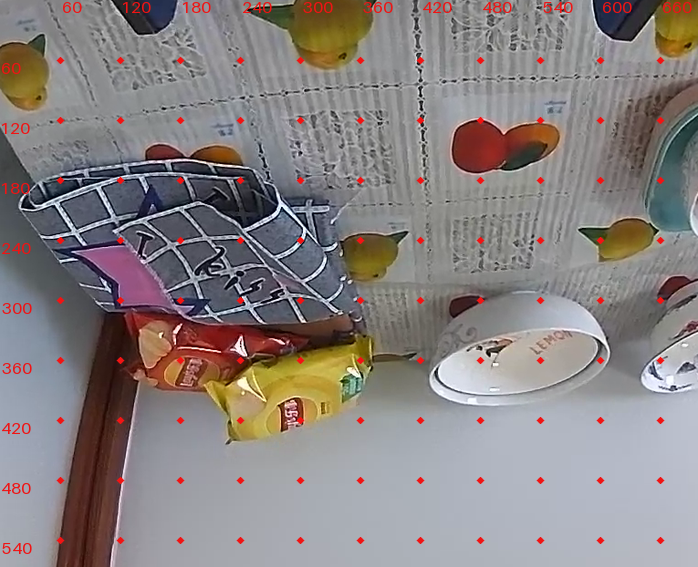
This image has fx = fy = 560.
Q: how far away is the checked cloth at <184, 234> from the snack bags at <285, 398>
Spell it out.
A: Twenty-two centimetres
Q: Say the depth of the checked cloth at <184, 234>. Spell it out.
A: Forty-seven centimetres
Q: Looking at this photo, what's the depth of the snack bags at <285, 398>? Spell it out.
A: Sixty centimetres
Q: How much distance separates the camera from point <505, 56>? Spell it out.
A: Thirty-four centimetres
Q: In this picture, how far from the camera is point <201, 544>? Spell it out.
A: Sixty-five centimetres
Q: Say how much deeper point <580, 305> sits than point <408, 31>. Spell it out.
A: Twenty-two centimetres
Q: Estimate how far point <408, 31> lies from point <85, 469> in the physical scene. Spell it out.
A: Sixty-six centimetres
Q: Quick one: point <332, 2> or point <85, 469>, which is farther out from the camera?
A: Point <85, 469>
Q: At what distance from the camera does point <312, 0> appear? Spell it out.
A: Thirty-one centimetres
